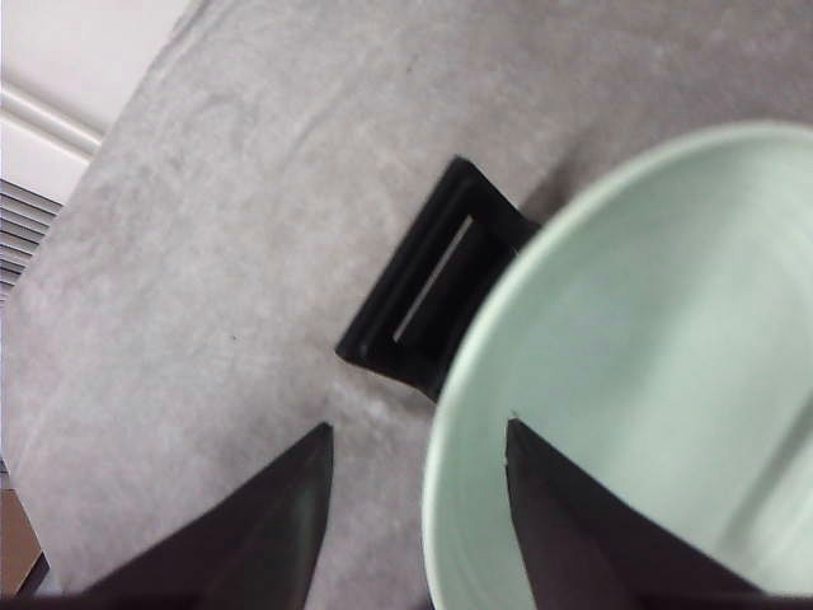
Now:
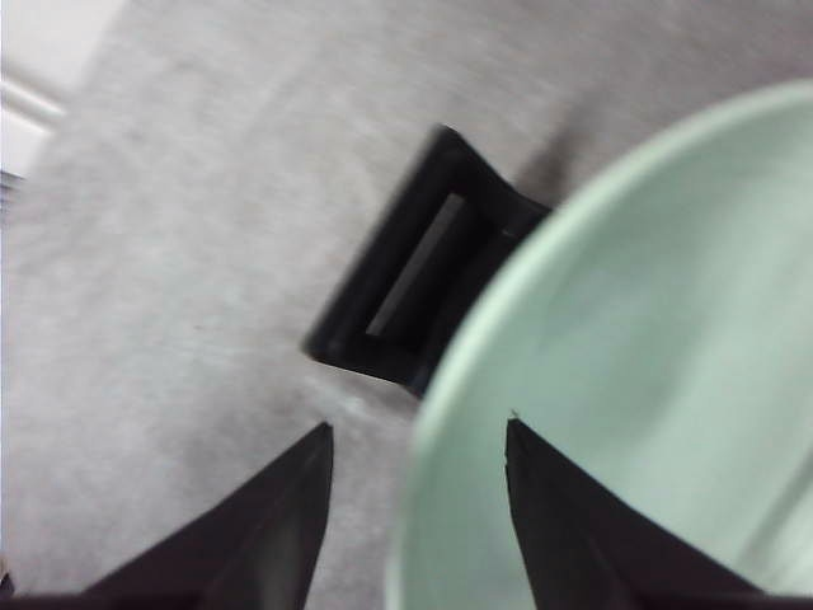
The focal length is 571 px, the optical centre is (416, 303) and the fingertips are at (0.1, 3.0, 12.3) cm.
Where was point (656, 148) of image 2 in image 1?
[625, 172]
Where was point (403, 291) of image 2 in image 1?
[425, 304]
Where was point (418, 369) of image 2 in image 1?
[436, 375]
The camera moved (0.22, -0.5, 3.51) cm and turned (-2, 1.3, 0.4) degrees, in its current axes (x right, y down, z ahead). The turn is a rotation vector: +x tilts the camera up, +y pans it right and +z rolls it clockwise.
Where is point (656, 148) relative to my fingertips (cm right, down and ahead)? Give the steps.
Same point in image 1: (625, 172)
Lens distortion: small
Without the rotation = (625, 172) rotated by (2, -1.3, -0.4) degrees = (611, 151)
Shift in x = 611 − 656 = -45 px
Pixels from centre = 611 − 416 = 195 px
Depth = (focal length × move right − pixels from centre × move ahead) ÷ shift = (571 × 0.22 − 195 × 3.51) ÷ (-45) = (125.62 − 684.45) ÷ (-45) = -558.83 ÷ (-45) = 12.4 cm
Right of the camera = (x − centre x) × depth ÷ focal length = (656 − 416) × 12.4 ÷ 571 = 5.2 cm
Down from the camera = (y − centre y) × depth ÷ focal length = (148 − 303) × 12.4 ÷ 571 = -3.4 cm
Offset = (right, down, depth) − fingertips = (5.2, -3.4, 12.4) − (0.1, 3.0, 12.3) = (5.1, -6.4, 0.1) cm
Is that point where the fingertips would close? no
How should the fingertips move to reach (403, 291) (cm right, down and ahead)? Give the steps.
Same point in image 1: (425, 304)
Lens distortion: small
Without the rotation = (425, 304) rotated by (2, -1.3, -0.4) degrees = (412, 284)
Shift in x = 412 − 403 = 9 px, too small to triangulate
Estimated depth ≈ 26.1 cm
Right of the camera = (x − centre x) × depth ÷ focal length = (403 − 416) × 26.1 ÷ 571 = -0.6 cm
Down from the camera = (y − centre y) × depth ÷ focal length = (291 − 303) × 26.1 ÷ 571 = -0.5 cm
Offset = (right, down, depth) − fingertips = (-0.6, -0.5, 26.1) − (0.1, 3.0, 12.3) = (-0.7, -3.5, 13.8) cm
Is that point where the fingertips would close? no
